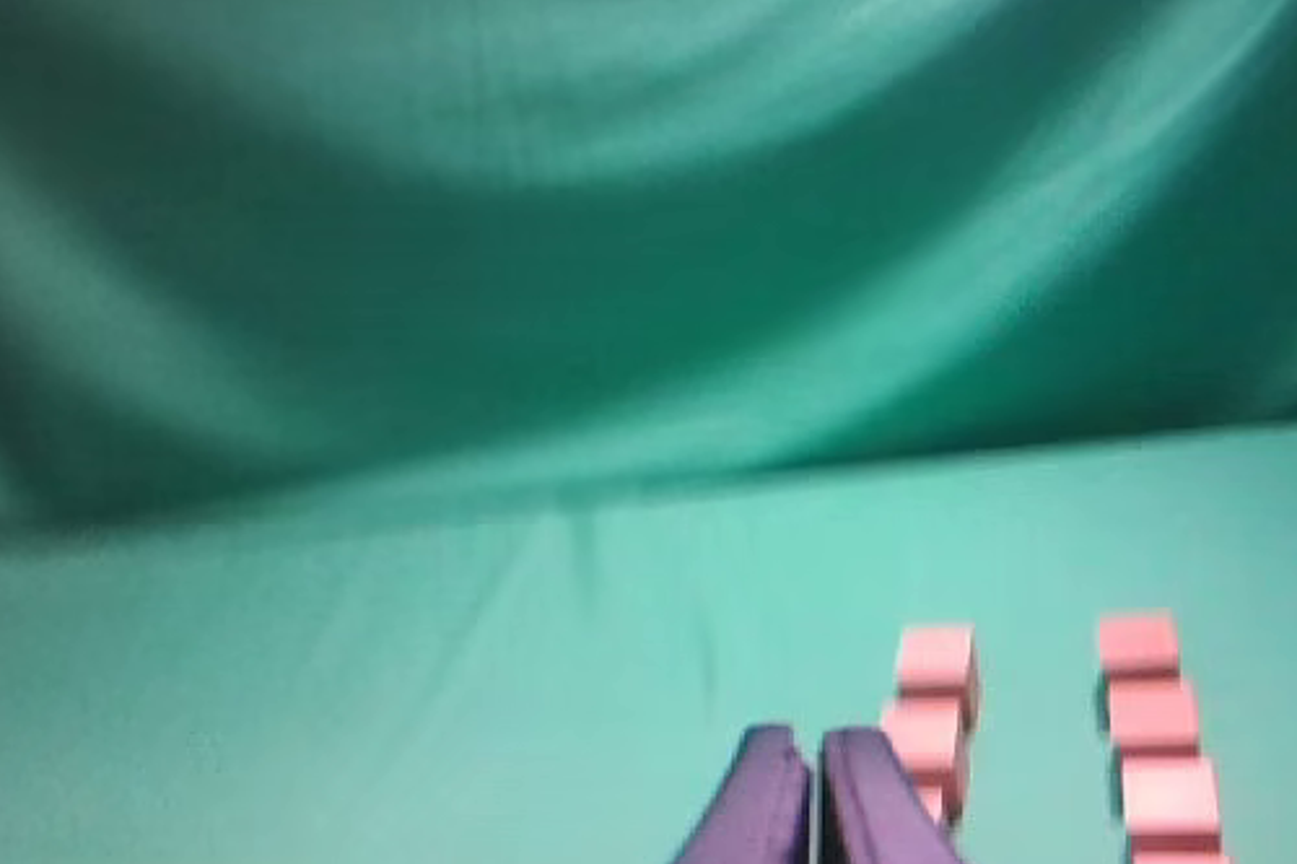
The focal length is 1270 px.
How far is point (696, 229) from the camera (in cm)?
72.7
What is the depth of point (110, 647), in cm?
72.3
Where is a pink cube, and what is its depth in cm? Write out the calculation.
Pixel: (940, 652)
Edge pixels: (896, 677), (979, 677)
Size in the image = 979 − 896 = 83 px
Physical size ≈ 3.4 cm
Distance from the camera = focal length × physical size / size in the image = 1270 × 3.4 / 83 = 52.0 cm
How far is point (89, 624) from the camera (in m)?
0.75
